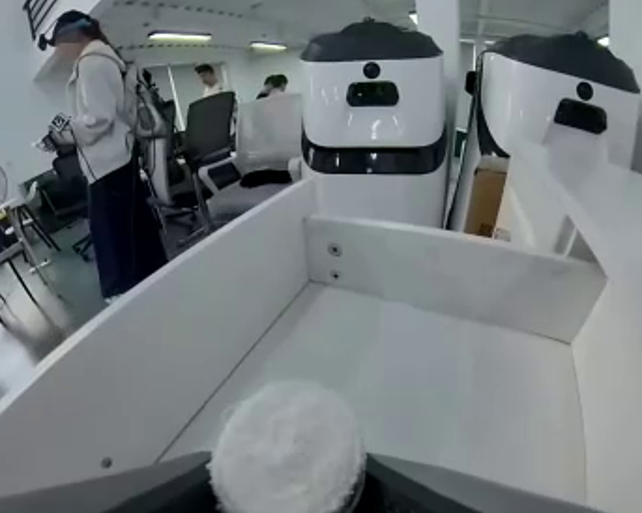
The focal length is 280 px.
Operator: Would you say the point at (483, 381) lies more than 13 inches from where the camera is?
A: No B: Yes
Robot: A
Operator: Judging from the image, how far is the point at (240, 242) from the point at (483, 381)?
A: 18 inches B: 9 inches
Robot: B
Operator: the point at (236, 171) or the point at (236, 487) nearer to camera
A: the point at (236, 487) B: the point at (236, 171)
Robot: A
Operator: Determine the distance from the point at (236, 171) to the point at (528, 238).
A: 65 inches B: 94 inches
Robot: A
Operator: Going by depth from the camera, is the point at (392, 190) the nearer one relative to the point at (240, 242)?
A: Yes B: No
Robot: B
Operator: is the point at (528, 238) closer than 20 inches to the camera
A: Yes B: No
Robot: A
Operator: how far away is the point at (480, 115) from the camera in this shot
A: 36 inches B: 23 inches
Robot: A
